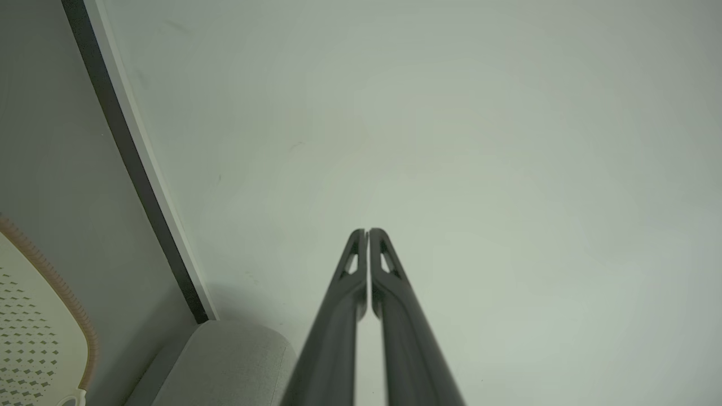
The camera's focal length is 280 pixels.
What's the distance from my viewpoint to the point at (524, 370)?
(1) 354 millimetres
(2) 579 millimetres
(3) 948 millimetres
3

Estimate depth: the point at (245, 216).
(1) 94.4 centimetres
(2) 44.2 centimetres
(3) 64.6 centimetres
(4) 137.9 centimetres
3

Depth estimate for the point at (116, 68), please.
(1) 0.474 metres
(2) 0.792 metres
1

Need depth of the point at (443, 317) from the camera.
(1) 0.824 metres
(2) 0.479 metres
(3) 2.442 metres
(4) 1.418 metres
1

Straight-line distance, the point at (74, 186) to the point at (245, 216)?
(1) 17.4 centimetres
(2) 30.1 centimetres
2

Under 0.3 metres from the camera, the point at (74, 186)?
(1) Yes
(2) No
2

